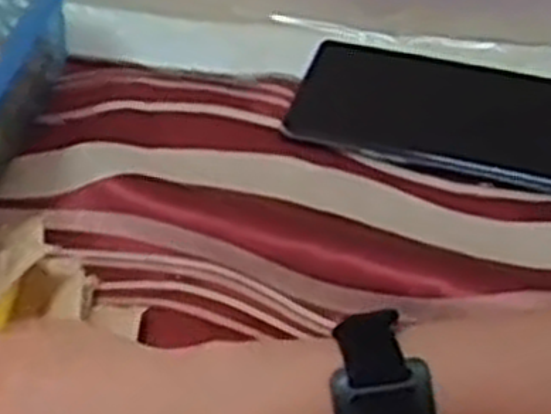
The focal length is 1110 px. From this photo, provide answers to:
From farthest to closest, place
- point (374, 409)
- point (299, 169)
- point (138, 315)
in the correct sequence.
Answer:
1. point (299, 169)
2. point (138, 315)
3. point (374, 409)

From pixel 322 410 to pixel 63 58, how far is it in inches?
11.63

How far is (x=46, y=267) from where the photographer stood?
535mm

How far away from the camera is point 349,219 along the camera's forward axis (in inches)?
21.47

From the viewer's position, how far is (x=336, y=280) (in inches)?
20.63

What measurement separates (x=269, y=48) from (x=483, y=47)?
0.121 metres

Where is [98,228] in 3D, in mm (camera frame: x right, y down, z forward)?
(-89, 11, 563)

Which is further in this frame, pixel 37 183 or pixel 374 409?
pixel 37 183

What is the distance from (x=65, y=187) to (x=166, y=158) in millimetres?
54

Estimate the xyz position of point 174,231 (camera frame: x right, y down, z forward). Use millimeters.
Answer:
(-49, 12, 552)

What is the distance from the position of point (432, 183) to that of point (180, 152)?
135 millimetres

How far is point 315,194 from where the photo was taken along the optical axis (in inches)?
22.22

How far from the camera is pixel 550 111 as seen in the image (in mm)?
572

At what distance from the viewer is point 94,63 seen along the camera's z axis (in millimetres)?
642

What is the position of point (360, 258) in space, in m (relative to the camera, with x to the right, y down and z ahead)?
(0.040, 0.024, 0.527)

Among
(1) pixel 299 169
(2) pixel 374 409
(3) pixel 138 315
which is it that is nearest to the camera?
(2) pixel 374 409

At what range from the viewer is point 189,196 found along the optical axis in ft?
1.848

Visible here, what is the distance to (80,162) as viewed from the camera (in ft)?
1.908

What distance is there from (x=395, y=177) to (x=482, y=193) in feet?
0.146

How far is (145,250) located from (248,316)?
6.5cm

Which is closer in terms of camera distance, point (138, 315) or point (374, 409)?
point (374, 409)

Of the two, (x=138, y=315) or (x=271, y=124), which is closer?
(x=138, y=315)

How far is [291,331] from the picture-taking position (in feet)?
1.704
